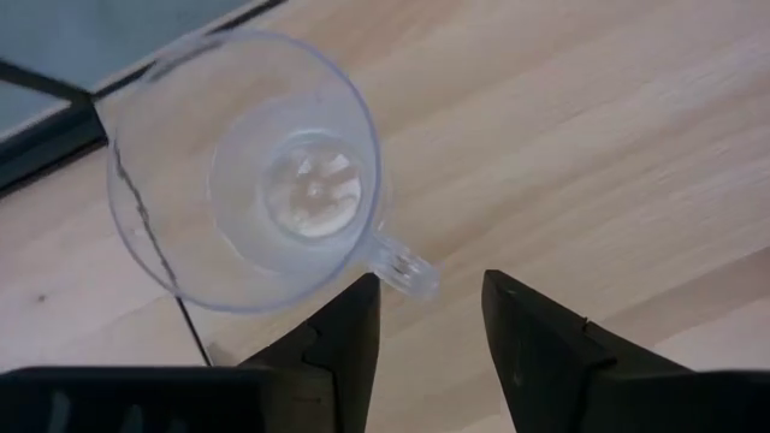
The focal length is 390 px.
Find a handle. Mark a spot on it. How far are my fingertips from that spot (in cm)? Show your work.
Where the fingertips would meet: pixel (424, 289), depth ~ 11.0 cm
Handle: pixel (404, 271), depth ~ 18.0 cm
Ahead = object depth - fingertip depth = 18.0 - 11.0 = 7.0 cm
Right of the fingertips ~ -0.2 cm
Down from the fingertips ~ 0.4 cm
Total distance = sqrt(ahead**2 + right**2 + down**2) = sqrt(7.0**2 + (-0.2)**2 + 0.4**2) = 7.0 cm
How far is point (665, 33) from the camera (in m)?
0.173
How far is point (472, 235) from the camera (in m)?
0.179
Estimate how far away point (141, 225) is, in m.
0.189
